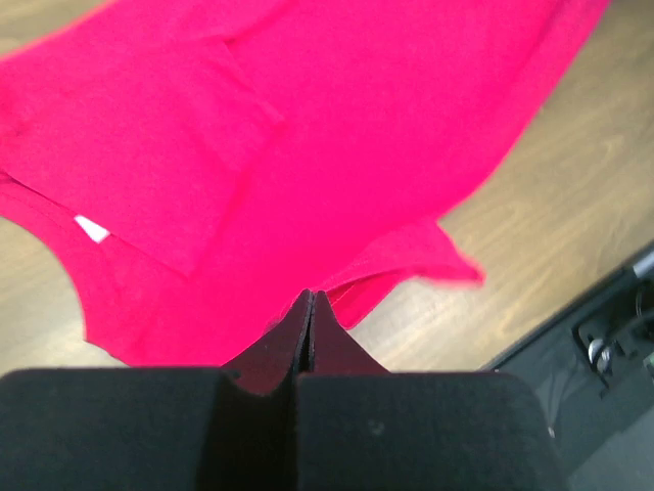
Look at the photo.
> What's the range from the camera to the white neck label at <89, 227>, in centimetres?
32.0 cm
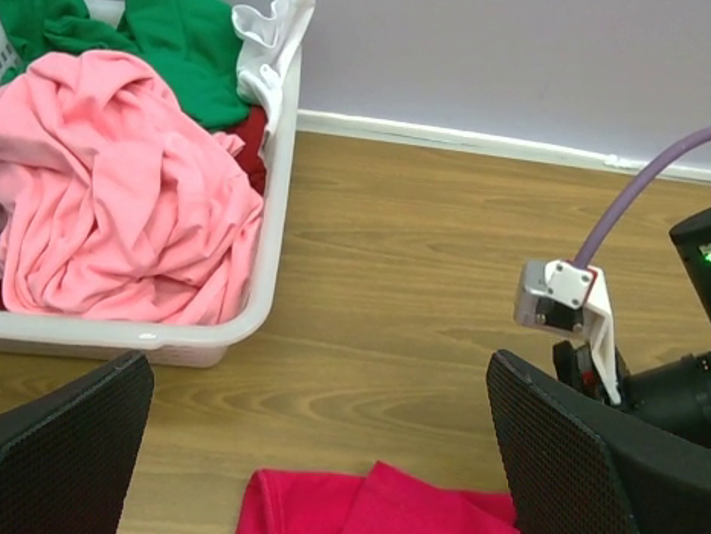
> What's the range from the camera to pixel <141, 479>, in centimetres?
39.2 cm
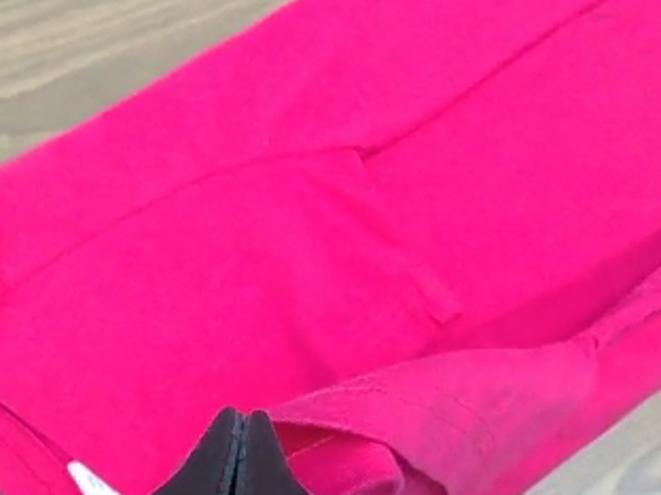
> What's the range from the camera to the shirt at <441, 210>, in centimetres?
42.0 cm
